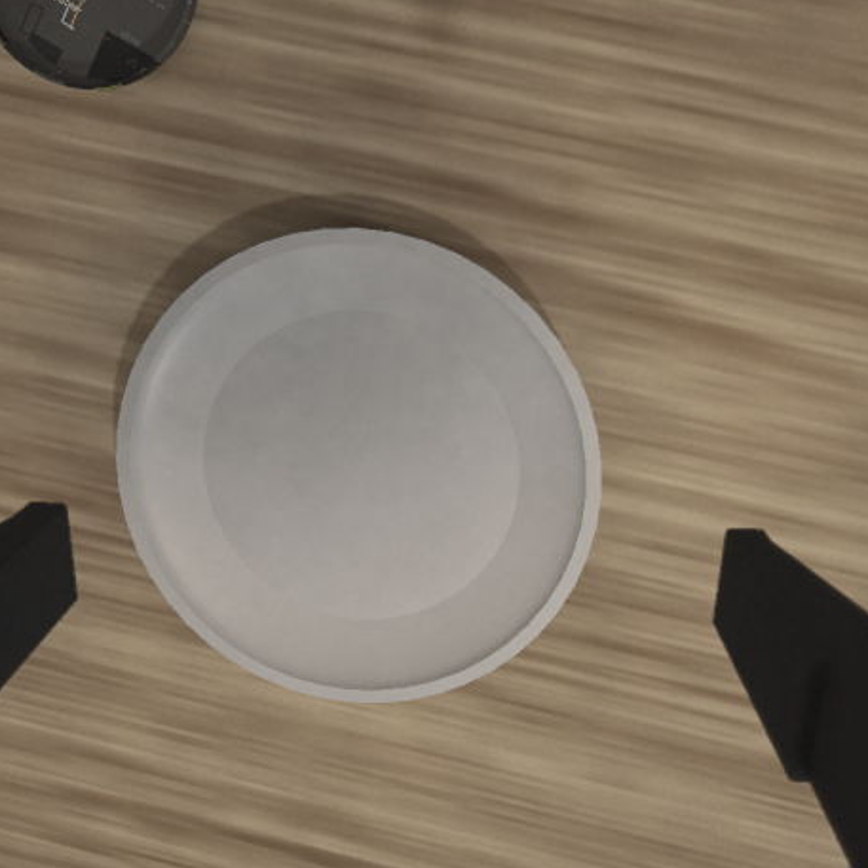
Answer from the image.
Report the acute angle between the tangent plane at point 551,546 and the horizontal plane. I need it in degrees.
23
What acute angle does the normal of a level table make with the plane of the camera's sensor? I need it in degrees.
74
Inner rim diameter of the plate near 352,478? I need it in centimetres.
14.1
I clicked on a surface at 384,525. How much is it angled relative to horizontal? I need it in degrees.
0
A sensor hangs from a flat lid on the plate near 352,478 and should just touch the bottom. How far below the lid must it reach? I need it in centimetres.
0.8
